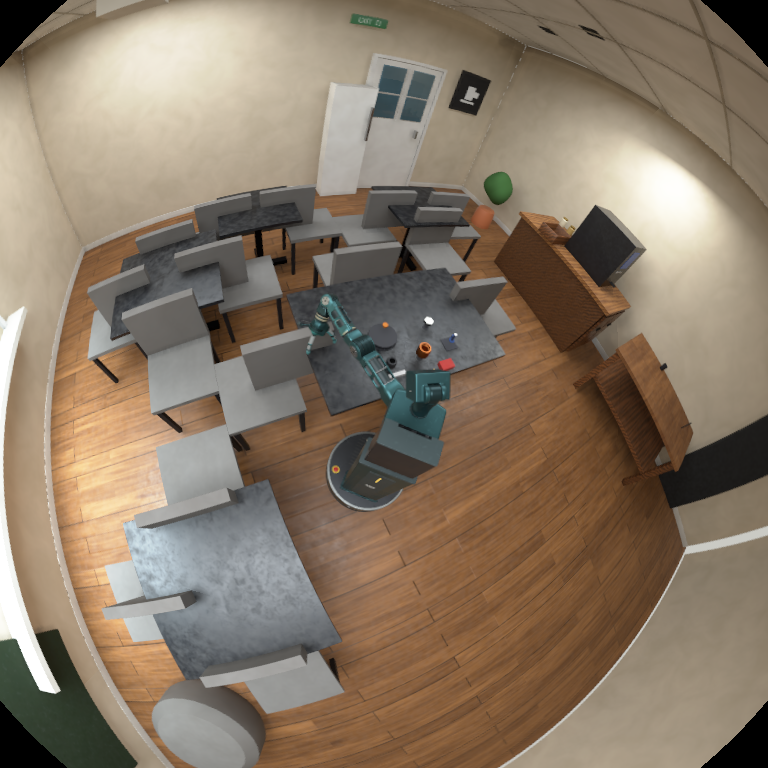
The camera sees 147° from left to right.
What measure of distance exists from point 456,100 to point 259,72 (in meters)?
2.75

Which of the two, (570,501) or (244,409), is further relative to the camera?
(570,501)

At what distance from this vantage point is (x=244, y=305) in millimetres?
2020

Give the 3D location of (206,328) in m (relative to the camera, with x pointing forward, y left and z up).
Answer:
(1.764, 1.202, 0.376)

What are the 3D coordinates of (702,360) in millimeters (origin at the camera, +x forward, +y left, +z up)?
(2048, -3686, 272)

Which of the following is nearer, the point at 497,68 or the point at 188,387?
the point at 188,387

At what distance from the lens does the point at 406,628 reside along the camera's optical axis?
1633mm

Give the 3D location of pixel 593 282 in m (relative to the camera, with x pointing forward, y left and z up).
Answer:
(2.638, -2.331, 1.129)

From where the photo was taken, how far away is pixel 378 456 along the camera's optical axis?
3.301ft

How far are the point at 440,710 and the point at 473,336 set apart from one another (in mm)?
2934

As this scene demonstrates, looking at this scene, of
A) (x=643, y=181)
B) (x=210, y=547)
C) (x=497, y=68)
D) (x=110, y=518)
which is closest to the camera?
(x=210, y=547)

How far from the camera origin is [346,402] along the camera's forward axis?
60.44 inches

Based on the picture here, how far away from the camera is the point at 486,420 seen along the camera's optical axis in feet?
8.34

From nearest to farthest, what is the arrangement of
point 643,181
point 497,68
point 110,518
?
point 110,518
point 643,181
point 497,68

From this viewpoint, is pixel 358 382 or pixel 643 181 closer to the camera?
pixel 358 382

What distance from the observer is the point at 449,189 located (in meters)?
4.60

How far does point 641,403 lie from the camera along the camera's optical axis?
9.113ft

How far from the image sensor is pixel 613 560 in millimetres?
2128

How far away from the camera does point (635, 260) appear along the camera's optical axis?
2.37 meters

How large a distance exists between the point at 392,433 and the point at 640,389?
2.82m

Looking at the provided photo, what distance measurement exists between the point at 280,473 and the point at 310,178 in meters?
3.91

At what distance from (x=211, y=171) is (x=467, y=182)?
168.61 inches

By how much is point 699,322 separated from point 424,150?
453.2cm
